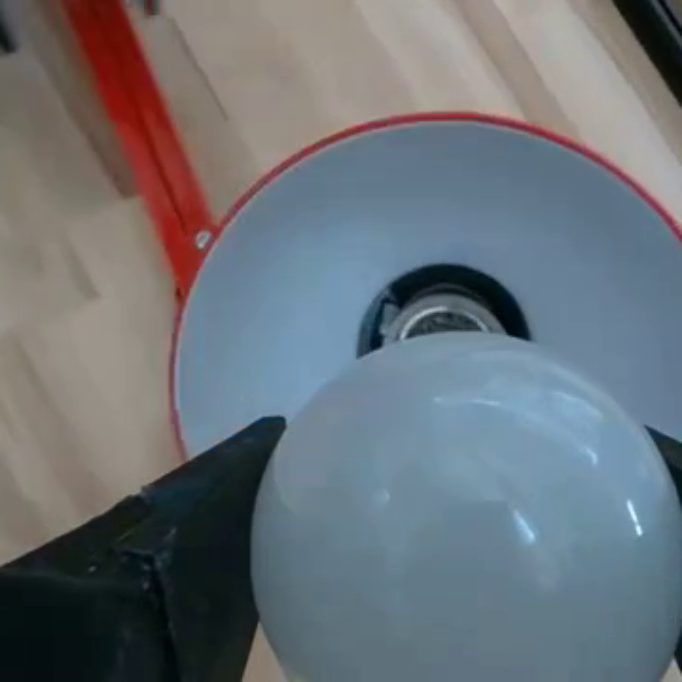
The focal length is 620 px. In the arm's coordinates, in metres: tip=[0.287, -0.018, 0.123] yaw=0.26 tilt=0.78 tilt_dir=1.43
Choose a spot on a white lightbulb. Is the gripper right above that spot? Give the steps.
White lightbulb: pixel (463, 521)
Where the gripper would land: (458, 453)
Offset right in the picture ≈ -0.015 m
Offset up in the picture ≈ -0.015 m
Picture right, in the arm's axes = (cos(yaw), sin(yaw)) = (cos(0.26), sin(0.26)) = (0.966, 0.257)
Picture up, in the arm's axes = (-sin(yaw), cos(yaw)) = (-0.257, 0.966)
Move = offset right * picture right + offset up * picture up = -0.015 * (0.966, 0.257) + (-0.015) * (-0.257, 0.966) = (-0.011, -0.018) m
Target = tip + move = (0.287, -0.018) + (-0.011, -0.018) = (0.276, -0.036) m
Length of the move = sqrt((-0.011)^2 + (-0.018)^2) = 0.021 m
Lined up (within 0.02 m)? 0.021 >= 0.02, so no
